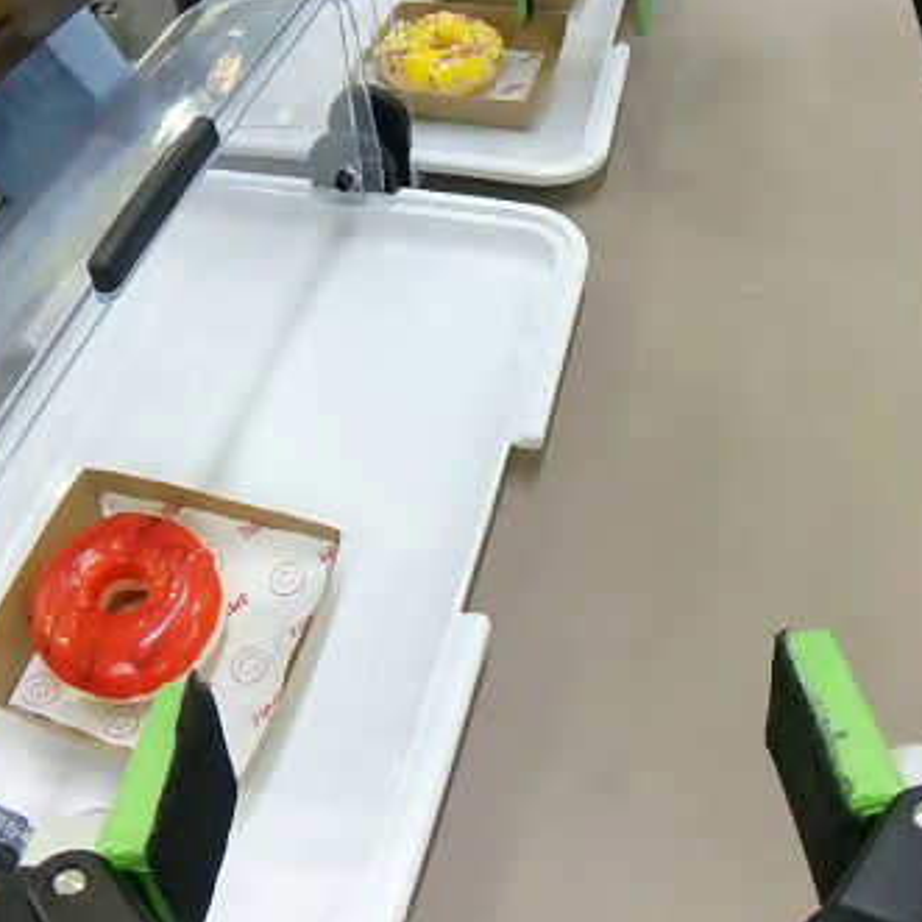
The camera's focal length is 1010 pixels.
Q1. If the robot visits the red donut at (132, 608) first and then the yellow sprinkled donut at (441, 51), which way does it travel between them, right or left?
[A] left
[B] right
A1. [B]

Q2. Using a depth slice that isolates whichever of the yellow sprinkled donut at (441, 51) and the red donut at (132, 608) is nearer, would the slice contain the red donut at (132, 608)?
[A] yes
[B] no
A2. [A]

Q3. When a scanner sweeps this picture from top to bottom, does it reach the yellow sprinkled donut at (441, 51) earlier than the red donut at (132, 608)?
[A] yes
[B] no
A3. [A]

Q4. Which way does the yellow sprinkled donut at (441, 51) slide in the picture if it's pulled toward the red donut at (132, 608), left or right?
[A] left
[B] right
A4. [A]

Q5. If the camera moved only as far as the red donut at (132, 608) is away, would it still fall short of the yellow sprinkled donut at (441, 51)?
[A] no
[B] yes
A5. [B]

